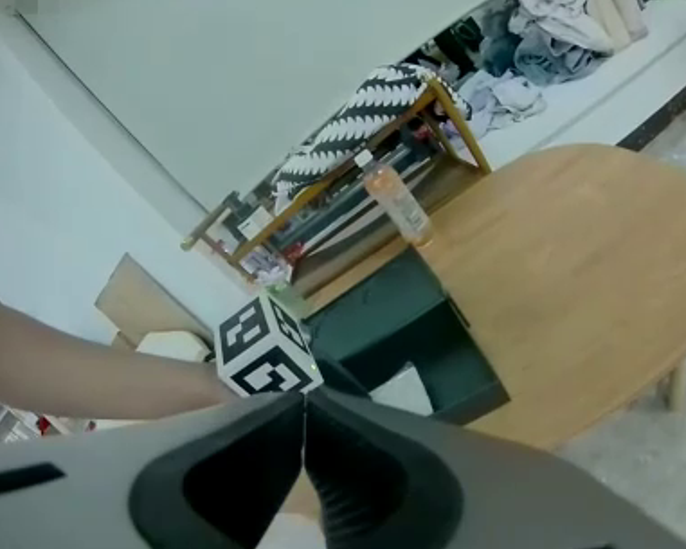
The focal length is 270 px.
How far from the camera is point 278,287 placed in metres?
0.63

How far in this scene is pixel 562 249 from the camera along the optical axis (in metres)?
0.33

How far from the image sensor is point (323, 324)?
0.48m

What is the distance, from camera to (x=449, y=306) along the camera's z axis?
1.111ft

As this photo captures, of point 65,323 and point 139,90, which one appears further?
point 65,323

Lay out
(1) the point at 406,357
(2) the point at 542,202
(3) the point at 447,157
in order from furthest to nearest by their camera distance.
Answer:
(3) the point at 447,157
(2) the point at 542,202
(1) the point at 406,357

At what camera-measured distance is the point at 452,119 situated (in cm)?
53.7

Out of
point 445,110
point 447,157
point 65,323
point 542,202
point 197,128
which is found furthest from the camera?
point 65,323

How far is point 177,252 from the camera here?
1067mm

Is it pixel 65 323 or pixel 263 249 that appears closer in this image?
pixel 263 249

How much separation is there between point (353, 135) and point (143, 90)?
107.5cm

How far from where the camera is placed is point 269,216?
71.3 cm

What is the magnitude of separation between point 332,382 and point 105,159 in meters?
1.24

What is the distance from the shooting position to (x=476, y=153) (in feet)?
1.89

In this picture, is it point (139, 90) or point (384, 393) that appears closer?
point (384, 393)

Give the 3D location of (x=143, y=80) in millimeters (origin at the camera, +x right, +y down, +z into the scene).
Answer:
(-833, -837, 819)

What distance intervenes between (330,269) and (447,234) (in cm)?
37.3

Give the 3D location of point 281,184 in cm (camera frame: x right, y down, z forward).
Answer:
(-15.2, -22.7, 65.1)

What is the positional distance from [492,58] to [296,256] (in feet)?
4.46

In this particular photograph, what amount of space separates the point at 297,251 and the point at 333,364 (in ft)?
3.34

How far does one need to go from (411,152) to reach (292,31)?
64.5 centimetres

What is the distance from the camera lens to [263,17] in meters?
0.72

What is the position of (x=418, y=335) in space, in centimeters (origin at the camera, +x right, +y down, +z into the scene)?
(10.1, 8.1, 35.7)
